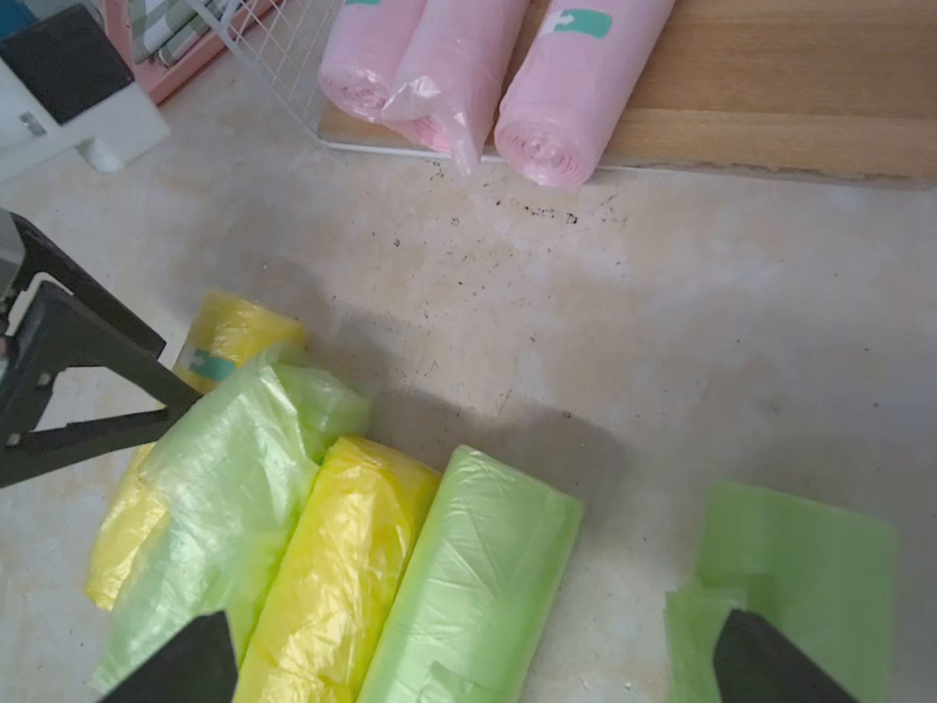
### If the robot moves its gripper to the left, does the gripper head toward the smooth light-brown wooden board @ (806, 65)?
No

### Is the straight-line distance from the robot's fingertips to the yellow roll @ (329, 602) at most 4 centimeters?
No

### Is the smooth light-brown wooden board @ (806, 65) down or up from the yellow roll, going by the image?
Up

